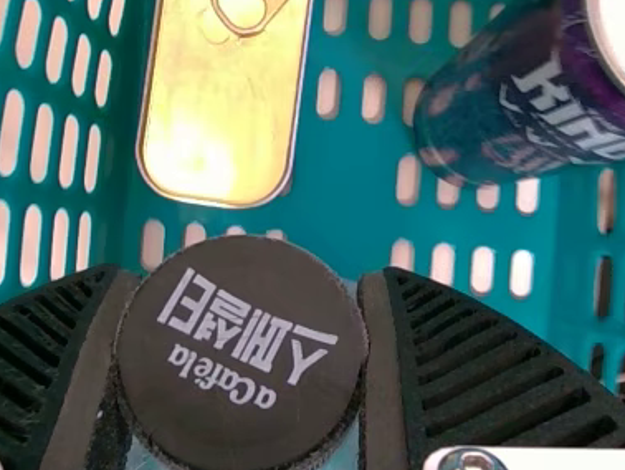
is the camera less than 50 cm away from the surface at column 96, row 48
yes
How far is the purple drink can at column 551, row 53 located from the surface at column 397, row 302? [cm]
around 7.4 cm
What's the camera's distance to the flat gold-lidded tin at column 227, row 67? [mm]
around 232 mm
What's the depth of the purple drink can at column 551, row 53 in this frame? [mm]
around 147 mm
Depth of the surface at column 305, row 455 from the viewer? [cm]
around 9.3 cm
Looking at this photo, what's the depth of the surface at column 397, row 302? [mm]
around 113 mm
